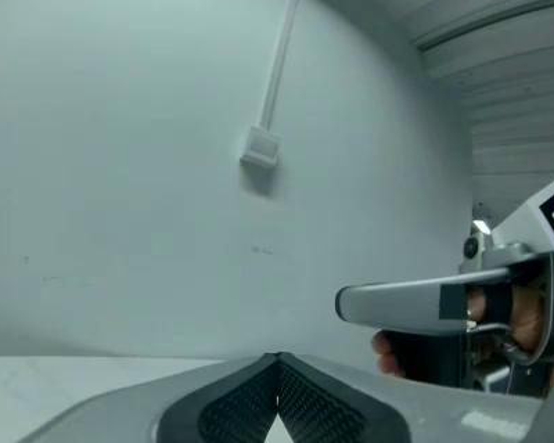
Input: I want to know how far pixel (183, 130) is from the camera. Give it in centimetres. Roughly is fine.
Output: Approximately 48 centimetres
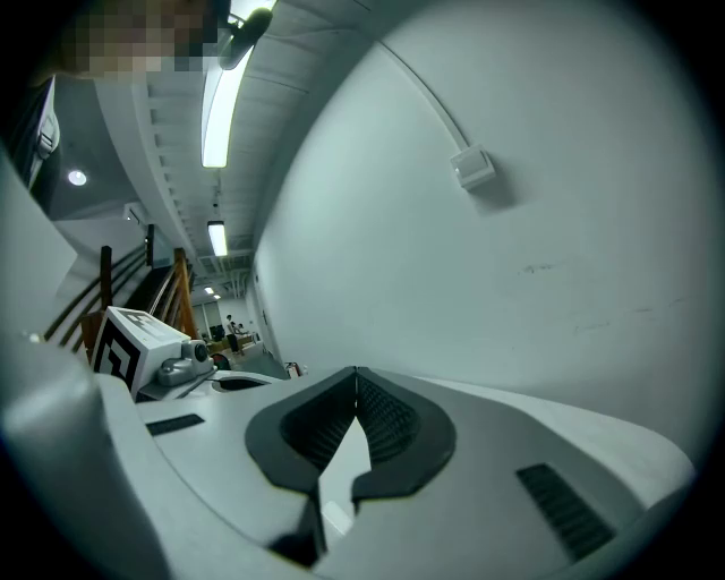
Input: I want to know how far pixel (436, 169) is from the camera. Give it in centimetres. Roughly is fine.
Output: Approximately 40 centimetres
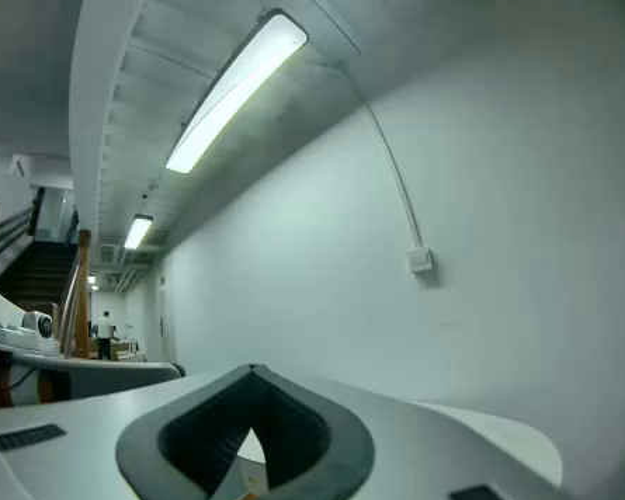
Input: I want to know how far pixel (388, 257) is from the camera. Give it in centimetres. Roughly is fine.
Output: Approximately 96 centimetres
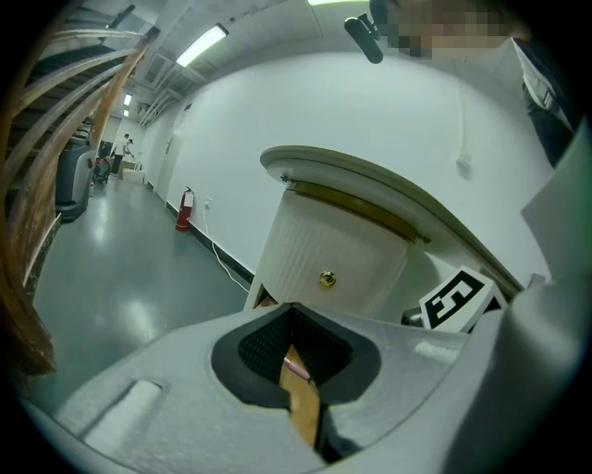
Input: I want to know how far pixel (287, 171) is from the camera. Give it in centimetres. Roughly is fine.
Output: Approximately 23 centimetres
